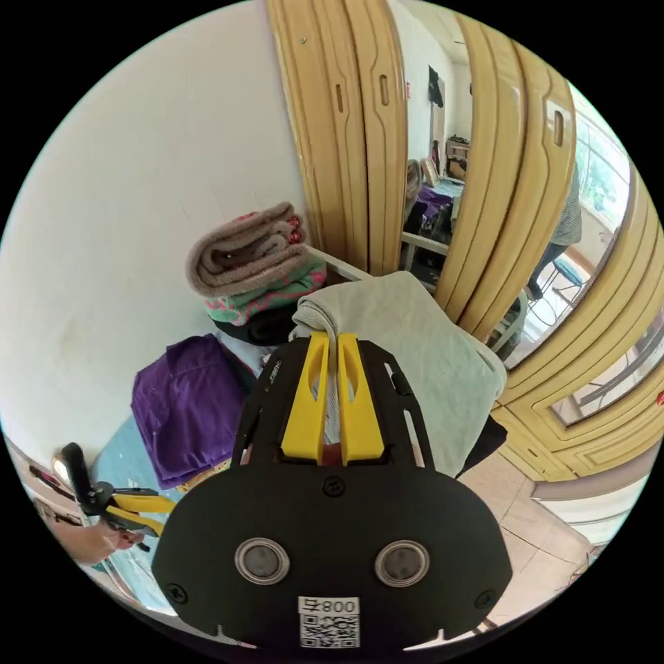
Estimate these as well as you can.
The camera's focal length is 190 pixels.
**Question:** Is the spot at pixel (251, 314) nearer than 10 inches to the camera or not? Answer yes or no.
**Answer:** no

